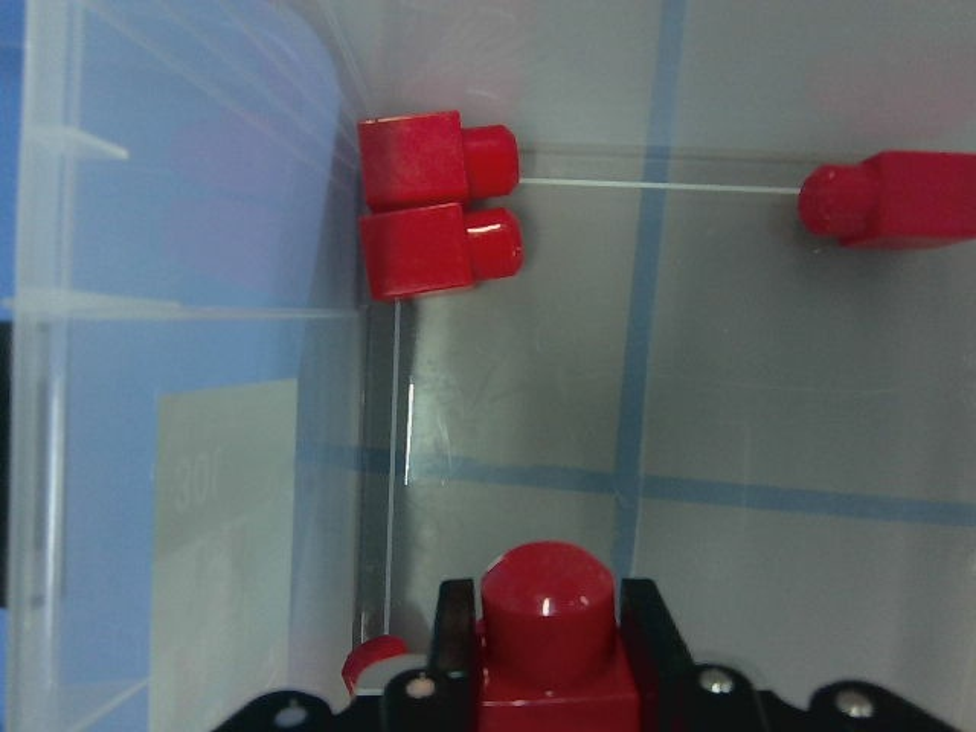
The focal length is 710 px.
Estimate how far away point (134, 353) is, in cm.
14.1
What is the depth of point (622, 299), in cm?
28.7
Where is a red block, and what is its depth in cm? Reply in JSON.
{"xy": [900, 199], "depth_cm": 25.2}
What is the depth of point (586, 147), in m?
0.281
